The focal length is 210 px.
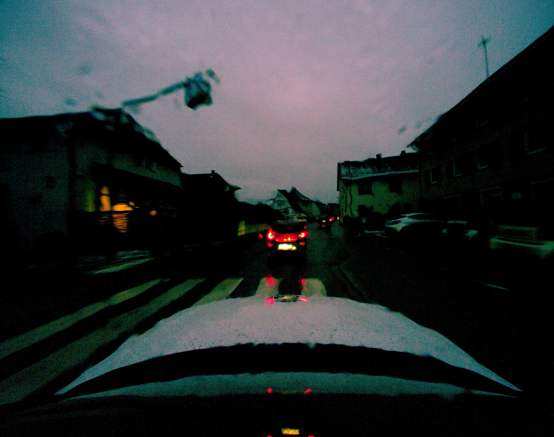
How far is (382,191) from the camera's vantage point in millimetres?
24039

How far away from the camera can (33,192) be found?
11933mm

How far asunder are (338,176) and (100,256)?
28.5 meters

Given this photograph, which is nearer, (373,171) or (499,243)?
(499,243)

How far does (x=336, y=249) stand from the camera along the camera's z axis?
9.75 metres

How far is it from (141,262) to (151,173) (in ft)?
39.9

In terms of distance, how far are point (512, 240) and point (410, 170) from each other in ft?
67.3

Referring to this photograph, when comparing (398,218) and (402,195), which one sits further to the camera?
(402,195)

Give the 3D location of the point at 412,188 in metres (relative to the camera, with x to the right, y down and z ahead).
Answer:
(14.69, -3.18, 23.09)

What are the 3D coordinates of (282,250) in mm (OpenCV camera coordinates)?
(59, 1245, 7802)

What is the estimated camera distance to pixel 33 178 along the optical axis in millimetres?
12013

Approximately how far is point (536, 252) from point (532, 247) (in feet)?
0.43

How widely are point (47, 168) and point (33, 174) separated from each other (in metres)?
1.00

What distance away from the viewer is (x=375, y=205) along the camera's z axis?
24.2 meters

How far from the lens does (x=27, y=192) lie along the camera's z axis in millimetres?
11999

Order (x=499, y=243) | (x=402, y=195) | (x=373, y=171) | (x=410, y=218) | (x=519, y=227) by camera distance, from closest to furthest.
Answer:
(x=519, y=227)
(x=499, y=243)
(x=410, y=218)
(x=402, y=195)
(x=373, y=171)

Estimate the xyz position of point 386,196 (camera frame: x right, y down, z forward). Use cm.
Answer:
(1221, -239, 2386)

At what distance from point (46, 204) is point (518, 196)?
24.5 m

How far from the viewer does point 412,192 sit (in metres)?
23.1

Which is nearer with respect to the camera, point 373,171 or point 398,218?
point 398,218

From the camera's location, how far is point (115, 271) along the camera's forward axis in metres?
6.51

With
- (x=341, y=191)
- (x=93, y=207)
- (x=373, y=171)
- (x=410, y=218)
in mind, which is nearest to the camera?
(x=410, y=218)

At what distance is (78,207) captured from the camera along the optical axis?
11659 mm
